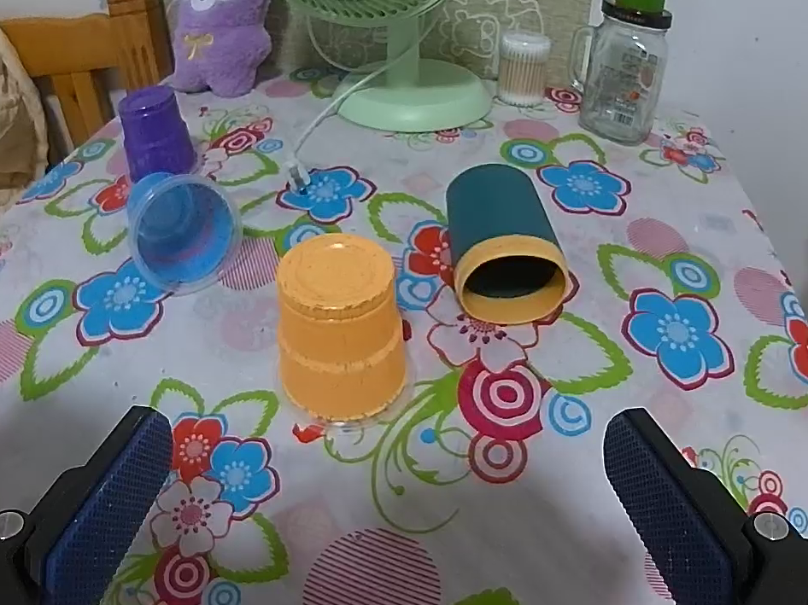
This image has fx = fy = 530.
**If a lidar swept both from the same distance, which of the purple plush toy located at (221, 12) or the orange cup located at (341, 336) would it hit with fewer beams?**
the orange cup

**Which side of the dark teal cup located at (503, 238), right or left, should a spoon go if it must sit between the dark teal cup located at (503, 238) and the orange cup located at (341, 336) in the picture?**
left

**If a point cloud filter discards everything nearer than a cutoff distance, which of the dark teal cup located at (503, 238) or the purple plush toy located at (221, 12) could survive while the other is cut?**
the purple plush toy

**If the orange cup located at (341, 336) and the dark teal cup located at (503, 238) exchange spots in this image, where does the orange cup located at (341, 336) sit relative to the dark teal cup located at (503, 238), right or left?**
right

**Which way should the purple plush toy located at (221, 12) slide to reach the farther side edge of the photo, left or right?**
right

